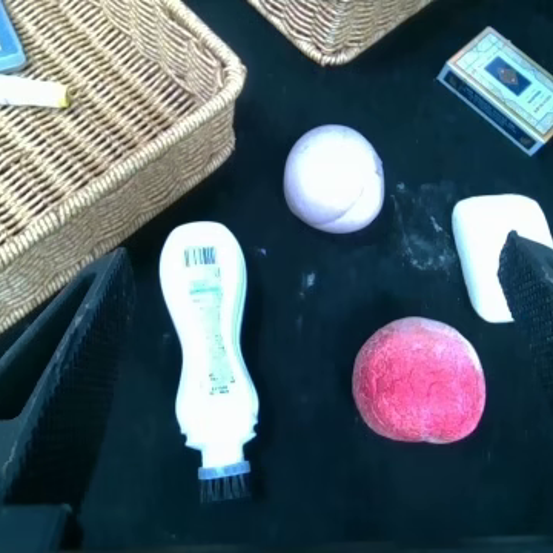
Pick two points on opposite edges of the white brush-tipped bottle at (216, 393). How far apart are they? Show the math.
Real size ≈ 14.5 cm
Edge pixels: (197, 224), (229, 498)
Apparent size = sqrt((229 - 197)^2 + (498 - 224)^2) = 276 px
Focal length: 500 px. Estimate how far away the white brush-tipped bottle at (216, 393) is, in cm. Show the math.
Depth = focal length * real size / apparent size = 500 * 14.5 / 276 = 26.3 cm
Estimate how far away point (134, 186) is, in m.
0.270
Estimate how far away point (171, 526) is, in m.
0.257
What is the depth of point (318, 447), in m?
0.281
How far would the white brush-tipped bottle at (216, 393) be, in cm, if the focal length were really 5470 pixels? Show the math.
Depth = focal length * real size / apparent size = 5470 * 14.5 / 276 = 287.4 cm
